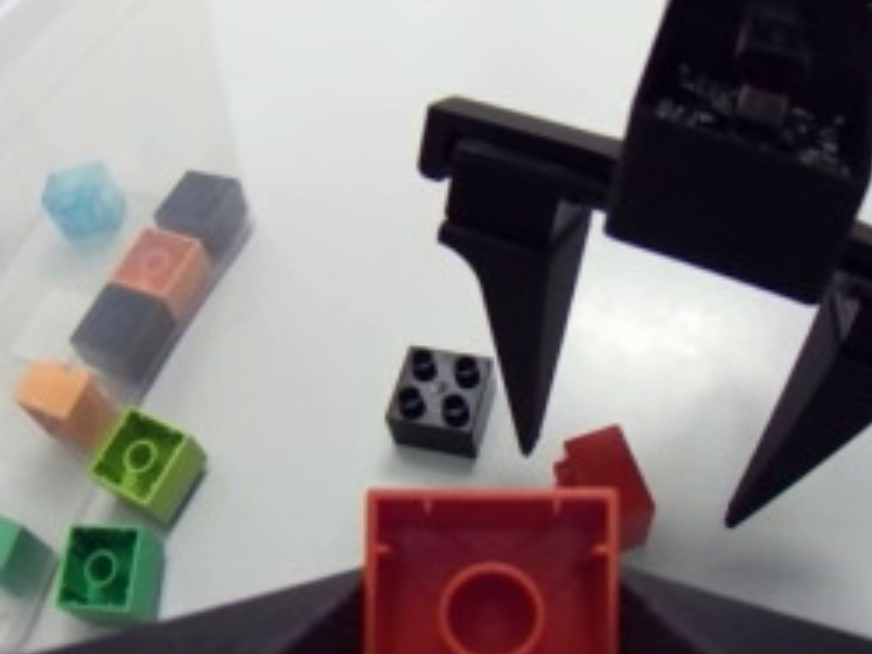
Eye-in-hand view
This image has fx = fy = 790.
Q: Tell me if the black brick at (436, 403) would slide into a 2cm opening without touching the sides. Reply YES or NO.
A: NO
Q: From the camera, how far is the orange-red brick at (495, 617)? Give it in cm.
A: 9.9cm
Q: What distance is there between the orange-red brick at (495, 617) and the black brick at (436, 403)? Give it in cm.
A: 17.9cm
